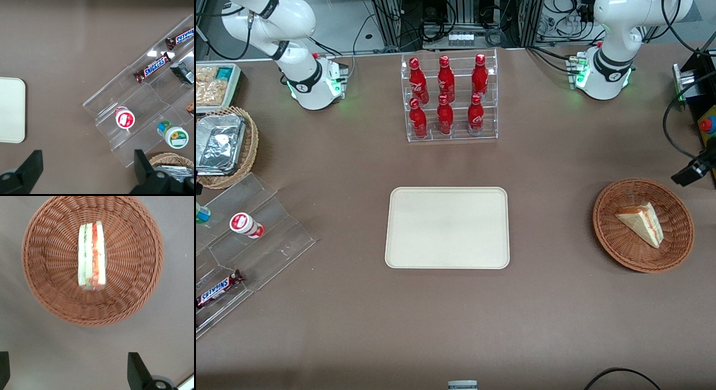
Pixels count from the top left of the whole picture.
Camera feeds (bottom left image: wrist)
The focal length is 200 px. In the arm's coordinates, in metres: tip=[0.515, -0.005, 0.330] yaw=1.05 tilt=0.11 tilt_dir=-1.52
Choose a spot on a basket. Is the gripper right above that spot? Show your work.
Basket: pixel (47, 267)
Going straight down, the gripper lands at: (92, 281)
Error right in the picture ≈ -0.105 m
Error up in the picture ≈ 0.037 m
Picture right, in the arm's axes = (cos(yaw), sin(yaw)) = (cos(1.05), sin(1.05)) = (0.498, 0.867)
Picture up, in the arm's axes = (-sin(yaw), cos(yaw)) = (-0.867, 0.498)
Move = error right × picture right + error up × picture up = -0.105 × (0.498, 0.867) + 0.037 × (-0.867, 0.498) = (-0.084, -0.073) m
New position = tip + move = (0.515, -0.005) + (-0.084, -0.073) = (0.431, -0.078) m
Length of the move = √((-0.084)² + (-0.073)²) = 0.111 m
Lined up (within 0.02 m)? 0.111 ≥ 0.02, so no
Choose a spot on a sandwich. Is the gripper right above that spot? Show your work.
Sandwich: pixel (91, 256)
Going straight down, the gripper lands at: (92, 281)
Error right in the picture ≈ 0.004 m
Error up in the picture ≈ 0.066 m
Picture right, in the arm's axes = (cos(yaw), sin(yaw)) = (cos(1.05), sin(1.05)) = (0.498, 0.867)
Picture up, in the arm's axes = (-sin(yaw), cos(yaw)) = (-0.867, 0.498)
Move = error right × picture right + error up × picture up = 0.004 × (0.498, 0.867) + 0.066 × (-0.867, 0.498) = (-0.055, 0.036) m
New position = tip + move = (0.515, -0.005) + (-0.055, 0.036) = (0.460, 0.031) m
Length of the move = √((-0.055)² + 0.036²) = 0.066 m
Lined up (within 0.02 m)? 0.066 ≥ 0.02, so no
